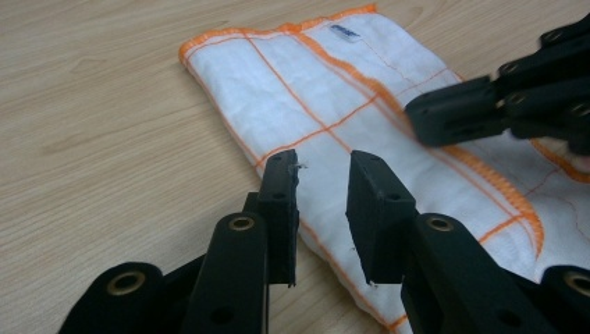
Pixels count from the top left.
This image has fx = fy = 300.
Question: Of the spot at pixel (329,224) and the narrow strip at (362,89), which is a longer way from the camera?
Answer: the narrow strip at (362,89)

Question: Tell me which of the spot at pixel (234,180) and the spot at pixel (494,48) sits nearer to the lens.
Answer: the spot at pixel (234,180)

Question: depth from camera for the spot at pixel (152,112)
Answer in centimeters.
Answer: ~17.9 centimetres

